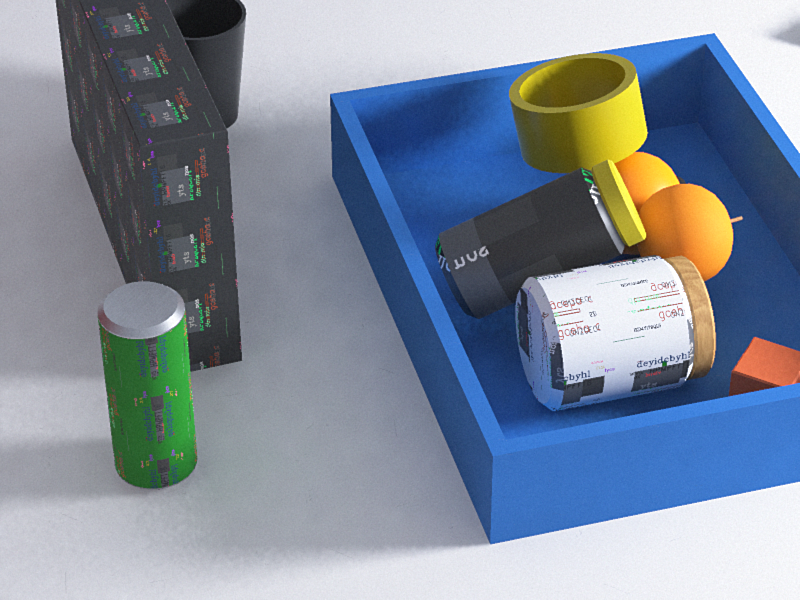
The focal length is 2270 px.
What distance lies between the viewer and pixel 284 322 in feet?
5.17

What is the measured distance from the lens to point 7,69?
182.1 cm

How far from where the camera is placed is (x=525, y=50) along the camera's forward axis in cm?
183.9

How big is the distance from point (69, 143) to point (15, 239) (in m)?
0.12

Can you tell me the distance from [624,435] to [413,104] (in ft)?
1.28

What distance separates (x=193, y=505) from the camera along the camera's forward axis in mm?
1435

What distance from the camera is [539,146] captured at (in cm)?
159.6

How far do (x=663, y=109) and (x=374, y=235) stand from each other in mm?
282

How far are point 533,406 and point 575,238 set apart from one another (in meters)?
0.11

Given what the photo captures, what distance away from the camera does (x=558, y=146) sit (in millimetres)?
1587

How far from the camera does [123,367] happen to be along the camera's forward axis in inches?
54.29

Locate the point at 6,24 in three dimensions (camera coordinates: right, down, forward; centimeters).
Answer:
(-32.4, -22.7, 187.2)

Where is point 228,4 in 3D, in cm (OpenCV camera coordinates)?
(-13.1, -22.5, 173.4)

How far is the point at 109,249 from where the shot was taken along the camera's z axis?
5.377 feet

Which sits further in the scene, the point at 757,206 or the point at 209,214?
the point at 757,206

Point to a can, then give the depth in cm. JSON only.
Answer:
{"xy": [148, 384], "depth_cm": 138.5}

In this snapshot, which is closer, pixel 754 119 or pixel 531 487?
pixel 531 487

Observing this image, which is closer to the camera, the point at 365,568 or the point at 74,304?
the point at 365,568
